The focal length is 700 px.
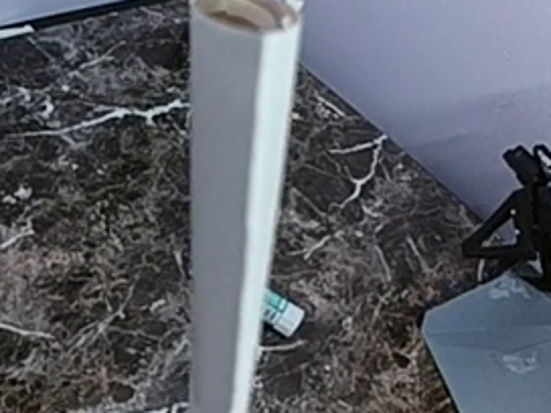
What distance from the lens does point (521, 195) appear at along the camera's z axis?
625mm

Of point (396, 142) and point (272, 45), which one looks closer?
point (272, 45)

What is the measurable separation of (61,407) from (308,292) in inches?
9.44

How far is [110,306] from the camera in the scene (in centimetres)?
46.3

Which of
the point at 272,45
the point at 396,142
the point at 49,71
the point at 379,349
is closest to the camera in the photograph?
the point at 272,45

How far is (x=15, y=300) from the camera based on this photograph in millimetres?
428

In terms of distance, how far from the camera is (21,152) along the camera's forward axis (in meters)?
0.519

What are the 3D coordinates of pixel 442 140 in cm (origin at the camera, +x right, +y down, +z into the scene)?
(21.4, -8.2, 87.3)

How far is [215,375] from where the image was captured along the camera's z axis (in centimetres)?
6.5

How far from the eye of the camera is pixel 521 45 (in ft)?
2.545

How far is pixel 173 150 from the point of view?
2.016 ft

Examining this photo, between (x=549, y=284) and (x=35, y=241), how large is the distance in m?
0.487

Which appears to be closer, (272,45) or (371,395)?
(272,45)

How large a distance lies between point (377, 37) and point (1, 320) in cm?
62.0

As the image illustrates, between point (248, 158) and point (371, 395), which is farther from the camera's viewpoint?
point (371, 395)

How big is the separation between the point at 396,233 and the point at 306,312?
0.176 m

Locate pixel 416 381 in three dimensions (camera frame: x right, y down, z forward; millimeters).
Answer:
(118, 145, 558)

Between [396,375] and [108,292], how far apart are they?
242mm

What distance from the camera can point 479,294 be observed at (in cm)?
65.9

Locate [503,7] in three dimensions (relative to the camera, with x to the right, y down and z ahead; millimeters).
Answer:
(273, -230, 771)

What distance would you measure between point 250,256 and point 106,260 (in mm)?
452

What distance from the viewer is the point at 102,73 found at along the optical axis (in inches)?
25.26

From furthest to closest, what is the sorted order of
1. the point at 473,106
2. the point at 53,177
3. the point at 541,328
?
the point at 473,106
the point at 541,328
the point at 53,177
